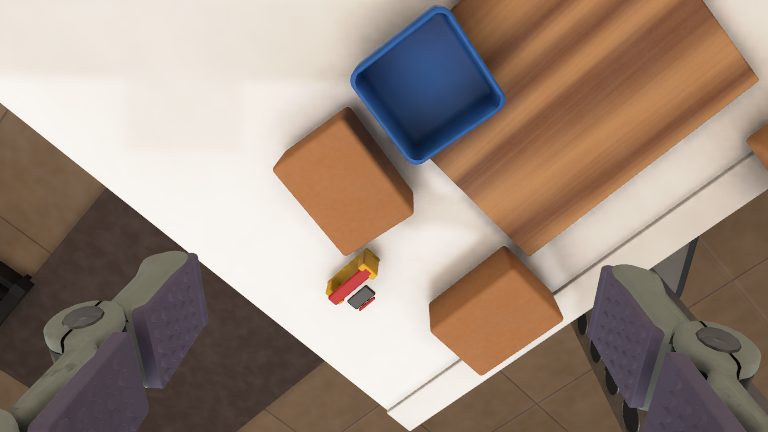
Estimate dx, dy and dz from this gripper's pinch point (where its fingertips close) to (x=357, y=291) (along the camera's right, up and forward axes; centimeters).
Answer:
(-3.1, -5.9, 39.4)

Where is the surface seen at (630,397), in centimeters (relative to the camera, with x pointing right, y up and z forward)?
(5.6, -4.1, 11.5)

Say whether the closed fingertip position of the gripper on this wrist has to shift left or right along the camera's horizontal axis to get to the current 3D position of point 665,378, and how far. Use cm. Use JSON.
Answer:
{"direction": "right", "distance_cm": 5.3}

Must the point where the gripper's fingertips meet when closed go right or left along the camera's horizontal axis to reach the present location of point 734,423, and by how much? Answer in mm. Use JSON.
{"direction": "right", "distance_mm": 55}

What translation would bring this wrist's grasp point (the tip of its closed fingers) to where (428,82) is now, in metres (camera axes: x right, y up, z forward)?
(0.034, 0.133, 0.286)

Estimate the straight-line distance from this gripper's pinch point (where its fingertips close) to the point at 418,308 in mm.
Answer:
408

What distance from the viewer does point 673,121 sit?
43.3 centimetres

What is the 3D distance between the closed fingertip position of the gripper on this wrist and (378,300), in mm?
404

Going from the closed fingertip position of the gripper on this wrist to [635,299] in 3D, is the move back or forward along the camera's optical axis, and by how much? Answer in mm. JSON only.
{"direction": "back", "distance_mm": 22}

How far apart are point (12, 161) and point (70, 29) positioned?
1.28 metres

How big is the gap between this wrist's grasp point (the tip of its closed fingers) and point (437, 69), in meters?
0.32

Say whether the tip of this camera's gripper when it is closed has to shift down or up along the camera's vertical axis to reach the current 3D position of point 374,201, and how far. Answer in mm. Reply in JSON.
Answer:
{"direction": "up", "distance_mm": 33}

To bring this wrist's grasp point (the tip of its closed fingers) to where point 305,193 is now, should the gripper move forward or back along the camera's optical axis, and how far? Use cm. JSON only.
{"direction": "forward", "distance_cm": 29.6}

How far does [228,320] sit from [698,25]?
4.950 feet

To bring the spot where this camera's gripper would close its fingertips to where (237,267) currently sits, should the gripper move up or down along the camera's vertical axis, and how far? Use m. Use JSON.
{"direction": "down", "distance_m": 0.033}

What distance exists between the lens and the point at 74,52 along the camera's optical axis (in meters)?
0.44

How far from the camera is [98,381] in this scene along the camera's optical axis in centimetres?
9.4

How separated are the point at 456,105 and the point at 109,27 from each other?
0.30m

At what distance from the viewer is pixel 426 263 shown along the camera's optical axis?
515 millimetres

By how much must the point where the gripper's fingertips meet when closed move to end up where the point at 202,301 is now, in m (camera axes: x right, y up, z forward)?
(-0.053, -0.002, 0.000)
